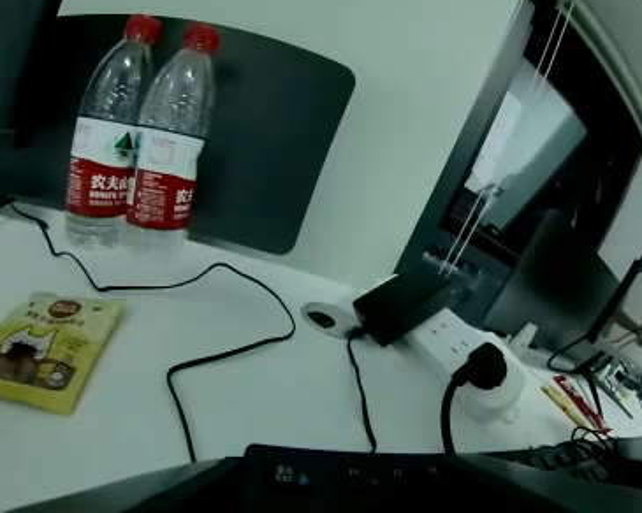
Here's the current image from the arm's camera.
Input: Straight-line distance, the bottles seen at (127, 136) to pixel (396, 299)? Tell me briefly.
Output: They're about 28.8 centimetres apart.
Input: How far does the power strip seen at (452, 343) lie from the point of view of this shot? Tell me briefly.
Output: 21.8 centimetres or so.
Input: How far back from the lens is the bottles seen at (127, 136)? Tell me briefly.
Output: Roughly 21.3 centimetres.
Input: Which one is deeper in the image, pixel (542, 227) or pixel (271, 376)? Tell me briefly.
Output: Pixel (542, 227) is further.
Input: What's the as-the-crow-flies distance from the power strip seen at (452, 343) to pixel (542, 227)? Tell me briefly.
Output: Around 30.2 centimetres, point to point.
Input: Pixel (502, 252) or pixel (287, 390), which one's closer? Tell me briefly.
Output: I'd say pixel (287, 390).
